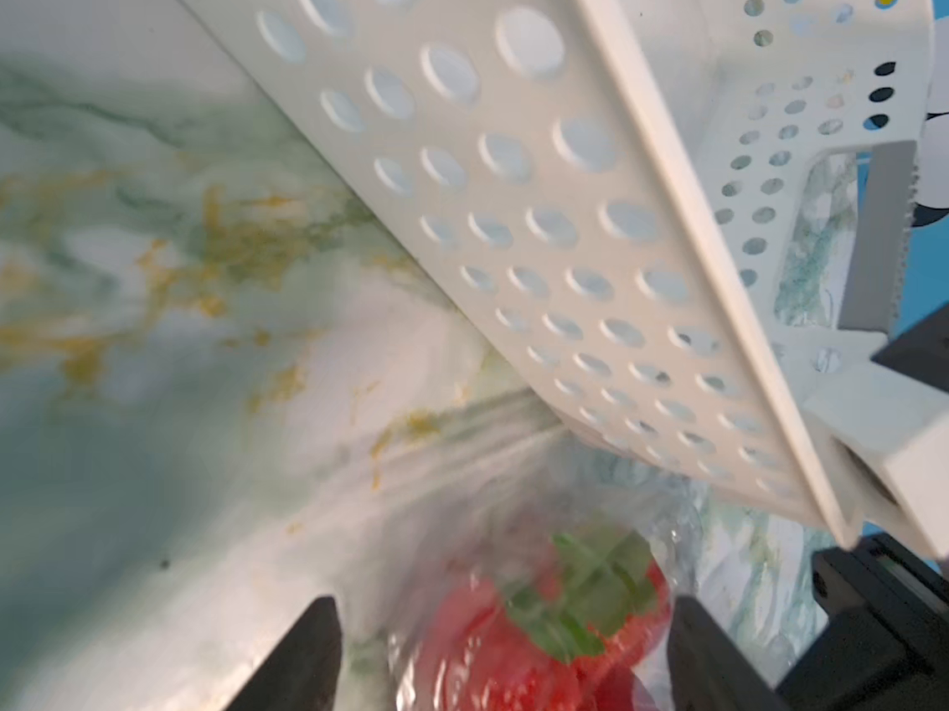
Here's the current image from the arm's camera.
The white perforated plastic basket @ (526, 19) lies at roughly 0.066 m from the camera.
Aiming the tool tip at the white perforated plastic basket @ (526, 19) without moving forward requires 0.004 m right and 0.087 m up.
